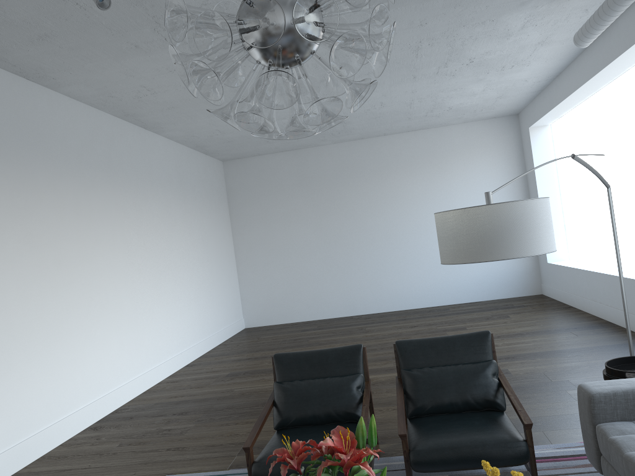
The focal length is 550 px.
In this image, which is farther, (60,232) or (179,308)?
(179,308)

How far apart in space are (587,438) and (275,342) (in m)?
6.10

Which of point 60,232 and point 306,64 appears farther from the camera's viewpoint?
point 306,64

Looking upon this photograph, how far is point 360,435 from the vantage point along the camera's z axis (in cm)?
138

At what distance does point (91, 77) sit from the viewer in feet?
16.7

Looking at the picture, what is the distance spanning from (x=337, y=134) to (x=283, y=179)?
1.56 meters

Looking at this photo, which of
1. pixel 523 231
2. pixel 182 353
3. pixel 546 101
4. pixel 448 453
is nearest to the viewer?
pixel 523 231

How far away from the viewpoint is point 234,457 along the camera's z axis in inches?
152

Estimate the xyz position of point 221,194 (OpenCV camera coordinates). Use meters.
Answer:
(-1.79, -0.81, 10.19)

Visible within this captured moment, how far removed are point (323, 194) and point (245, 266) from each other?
2019mm

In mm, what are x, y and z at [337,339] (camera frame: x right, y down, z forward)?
(293, 1472, 7985)

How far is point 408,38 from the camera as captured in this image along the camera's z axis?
17.1 ft

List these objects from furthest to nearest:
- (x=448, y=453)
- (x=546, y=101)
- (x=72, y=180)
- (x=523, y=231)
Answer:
(x=546, y=101), (x=72, y=180), (x=448, y=453), (x=523, y=231)

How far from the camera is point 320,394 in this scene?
3.48 metres

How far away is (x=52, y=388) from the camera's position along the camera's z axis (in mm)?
4719

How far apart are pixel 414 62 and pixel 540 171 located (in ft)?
13.9

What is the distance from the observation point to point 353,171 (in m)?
10.2

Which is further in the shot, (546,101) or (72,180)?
(546,101)

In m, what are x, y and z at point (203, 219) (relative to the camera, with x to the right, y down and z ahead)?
(-1.88, -0.30, 9.04)

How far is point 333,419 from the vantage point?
3.42 meters

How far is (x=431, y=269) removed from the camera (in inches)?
395

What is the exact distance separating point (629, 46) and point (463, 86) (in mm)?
2292

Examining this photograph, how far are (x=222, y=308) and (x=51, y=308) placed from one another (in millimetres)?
4673
